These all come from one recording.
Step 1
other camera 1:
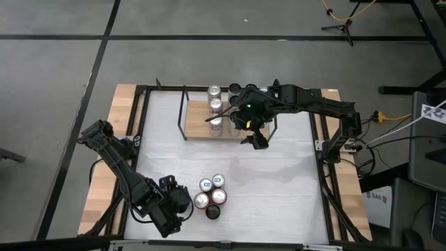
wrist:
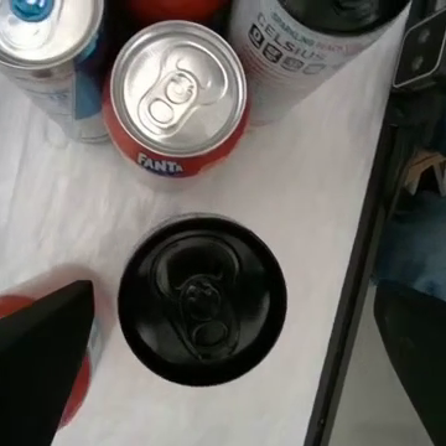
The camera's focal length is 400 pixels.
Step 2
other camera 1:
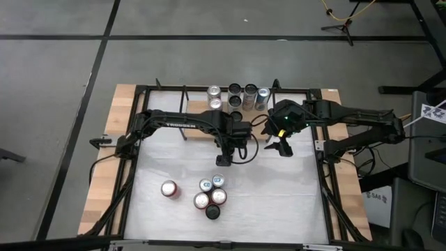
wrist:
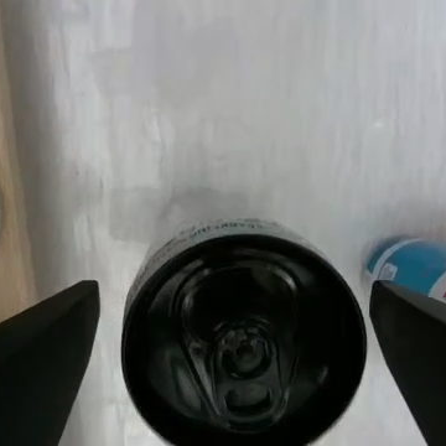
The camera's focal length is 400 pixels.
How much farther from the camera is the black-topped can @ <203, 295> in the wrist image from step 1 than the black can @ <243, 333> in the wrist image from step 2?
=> 3.9 cm.
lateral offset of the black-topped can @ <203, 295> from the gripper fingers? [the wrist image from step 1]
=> Left 0.7 cm.
